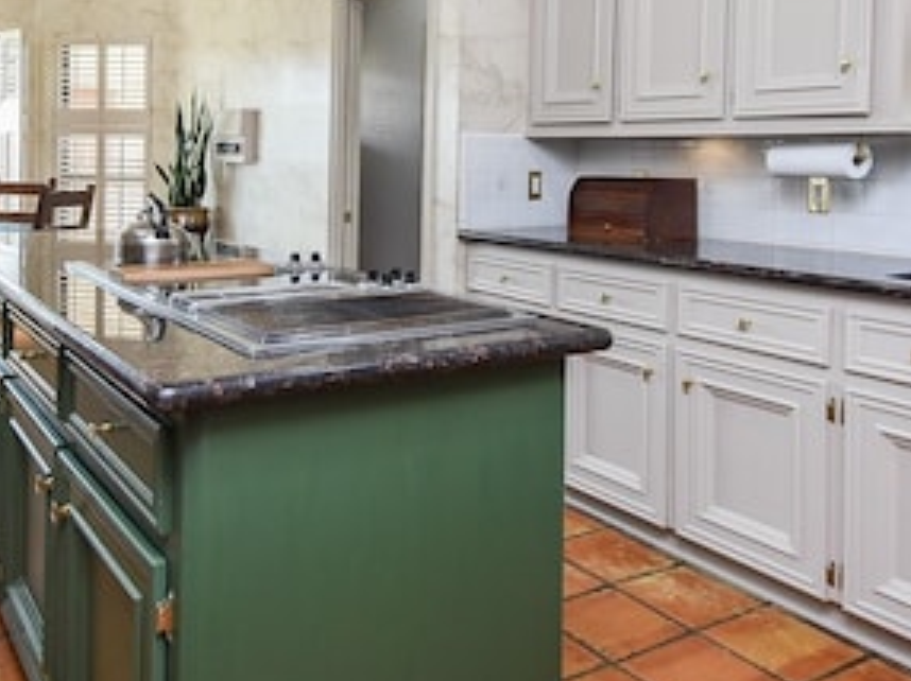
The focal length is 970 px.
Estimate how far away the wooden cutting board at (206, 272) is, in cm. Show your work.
Endpoints: (120, 277), (274, 268)
Actual span ≈ 35.5 cm
Span in pixels = sqrt((274 - 120)^2 + (277 - 268)^2) = 154 px
Depth = focal length * actual span / span in pixels = 970 * 35.5 / 154 = 223.6 cm
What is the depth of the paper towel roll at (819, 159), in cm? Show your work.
Endpoints: (765, 161), (874, 161)
Actual span ≈ 32.4 cm
Span in pixels = 874 - 765 = 109 px
Depth = focal length * actual span / span in pixels = 970 * 32.4 / 109 = 288.3 cm
